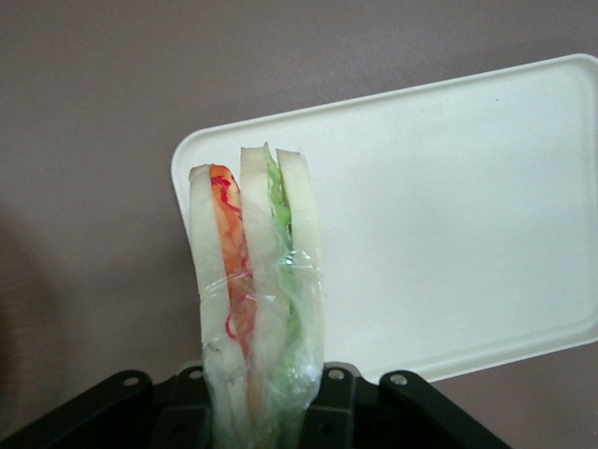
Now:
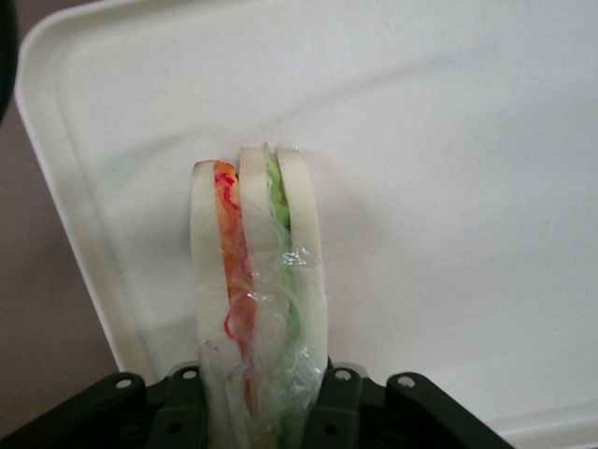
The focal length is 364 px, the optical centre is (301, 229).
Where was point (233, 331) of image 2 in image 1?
moved
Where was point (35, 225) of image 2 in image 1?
[165, 241]
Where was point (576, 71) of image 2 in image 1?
[463, 161]
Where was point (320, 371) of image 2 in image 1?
moved
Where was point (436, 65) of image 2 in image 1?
[393, 157]
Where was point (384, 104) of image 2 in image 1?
[366, 176]
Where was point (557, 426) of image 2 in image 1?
[467, 360]
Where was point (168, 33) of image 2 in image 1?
[253, 138]
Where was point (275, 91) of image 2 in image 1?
[308, 169]
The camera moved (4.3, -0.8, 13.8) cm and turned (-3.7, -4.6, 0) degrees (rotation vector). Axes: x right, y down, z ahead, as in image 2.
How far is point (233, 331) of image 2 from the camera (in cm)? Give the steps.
Match in image 1: it moved, so can't triangulate
Estimated depth ≈ 11.5 cm
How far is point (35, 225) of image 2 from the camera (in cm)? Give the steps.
Match in image 1: (165, 241)
Lens distortion: small
Without the rotation = (165, 241) rotated by (3.7, 4.6, 0) degrees = (197, 217)
Shift in x = 197 - 35 = 162 px
Pixels from centre = 197 - 301 = -104 px
Depth = (focal length × move right - pixels from centre × move ahead) / shift = (364 × 4.3 - (-104) × 13.8) / 162 = (1565.2 - (-1435.2)) / 162 = 3000.4 / 162 = 18.5 cm
